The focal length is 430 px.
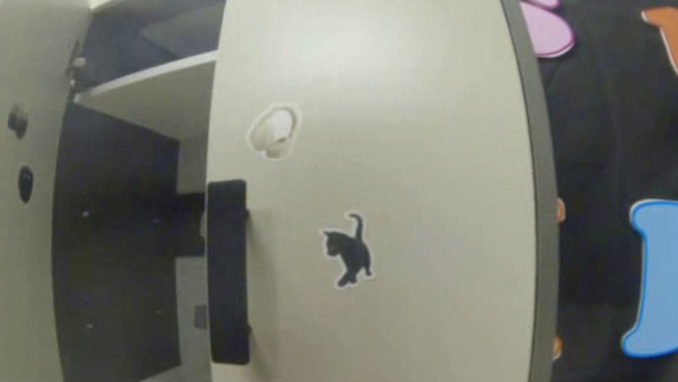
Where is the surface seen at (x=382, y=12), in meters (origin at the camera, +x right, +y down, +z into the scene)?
(0.037, -0.187, 0.346)

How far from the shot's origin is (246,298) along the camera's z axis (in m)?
0.295

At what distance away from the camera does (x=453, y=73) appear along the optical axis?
319mm

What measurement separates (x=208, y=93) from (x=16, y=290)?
342 millimetres

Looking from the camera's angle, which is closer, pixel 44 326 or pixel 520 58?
pixel 520 58

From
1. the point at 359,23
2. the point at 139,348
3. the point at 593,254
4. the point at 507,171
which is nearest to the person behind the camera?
the point at 507,171

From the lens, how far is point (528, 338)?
0.860ft

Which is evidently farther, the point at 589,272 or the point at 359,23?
the point at 589,272

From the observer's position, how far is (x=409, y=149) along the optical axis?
311 millimetres

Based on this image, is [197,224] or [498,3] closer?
[498,3]

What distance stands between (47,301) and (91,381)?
0.139 m

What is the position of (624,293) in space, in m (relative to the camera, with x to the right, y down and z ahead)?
(0.478, 0.159, 0.560)

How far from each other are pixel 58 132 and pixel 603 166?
78.7 cm

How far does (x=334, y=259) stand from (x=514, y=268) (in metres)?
0.133

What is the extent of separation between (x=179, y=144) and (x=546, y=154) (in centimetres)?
58.3

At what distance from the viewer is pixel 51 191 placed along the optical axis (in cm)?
40.4

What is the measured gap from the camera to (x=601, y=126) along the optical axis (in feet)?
2.007

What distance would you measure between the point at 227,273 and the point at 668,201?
694 millimetres

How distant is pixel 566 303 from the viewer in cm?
58.7

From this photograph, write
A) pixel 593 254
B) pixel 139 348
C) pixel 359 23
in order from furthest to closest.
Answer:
1. pixel 593 254
2. pixel 139 348
3. pixel 359 23

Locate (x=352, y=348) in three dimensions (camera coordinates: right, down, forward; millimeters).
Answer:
(10, 132, 287)

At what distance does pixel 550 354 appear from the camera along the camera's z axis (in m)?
0.258

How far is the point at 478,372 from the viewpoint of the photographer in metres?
0.264
